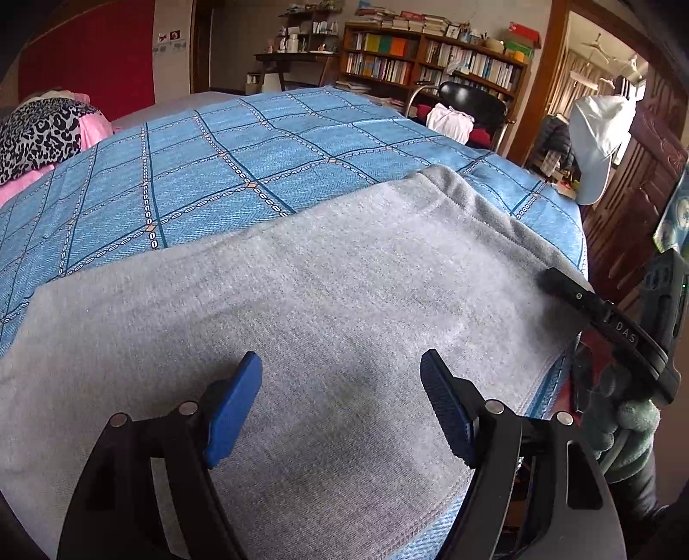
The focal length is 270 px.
### Measure the spot at pixel column 351, row 68 to the spot at pixel column 390, row 344, straight line.
[1] 2711mm
[2] 12036mm
[3] 5712mm
[4] 1287mm
1

### Compare the depth of the spot at pixel column 536, row 298 and the spot at pixel column 475, row 219. Which is farther?
[1] the spot at pixel column 536, row 298
[2] the spot at pixel column 475, row 219
2

### how far away is the spot at pixel column 475, row 219 from the spot at pixel column 495, row 199
[1] 196mm
[2] 128mm
2

### Looking at this photo, would you say the spot at pixel column 351, row 68 is nearer to the camera than the spot at pixel column 495, row 199?
[1] Yes
[2] No
2

